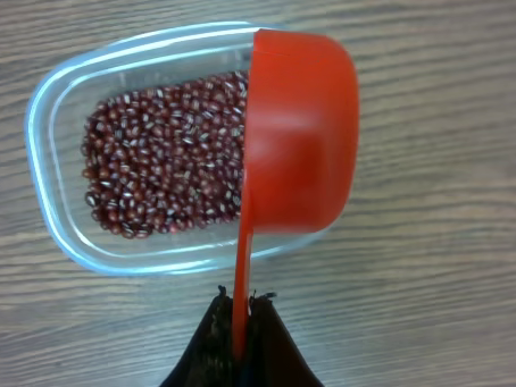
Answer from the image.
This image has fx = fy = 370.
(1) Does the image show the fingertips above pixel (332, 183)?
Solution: no
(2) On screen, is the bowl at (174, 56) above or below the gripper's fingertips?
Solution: above
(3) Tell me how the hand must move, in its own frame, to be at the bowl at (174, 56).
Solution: left by 1.5in, up by 2.0in, forward by 4.7in
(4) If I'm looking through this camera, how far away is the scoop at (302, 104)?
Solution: roughly 3.7in
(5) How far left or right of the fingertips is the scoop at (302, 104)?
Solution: right by 0.5in
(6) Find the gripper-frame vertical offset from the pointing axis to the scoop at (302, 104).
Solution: up by 2.0in
